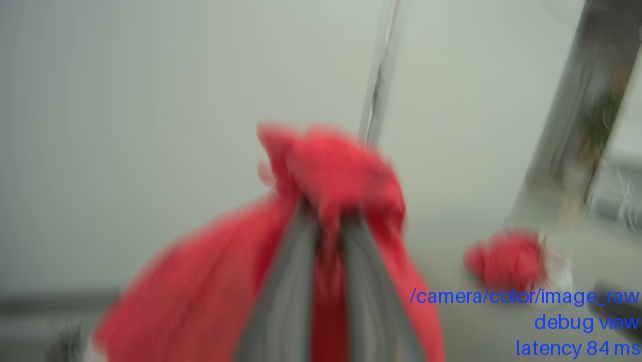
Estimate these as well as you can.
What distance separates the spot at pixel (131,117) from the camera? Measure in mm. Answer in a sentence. The spot at pixel (131,117) appears at a camera distance of 566 millimeters.
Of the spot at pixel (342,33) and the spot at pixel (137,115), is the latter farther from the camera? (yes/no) no
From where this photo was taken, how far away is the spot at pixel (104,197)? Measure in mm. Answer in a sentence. Looking through the camera, the spot at pixel (104,197) is about 591 millimeters away.
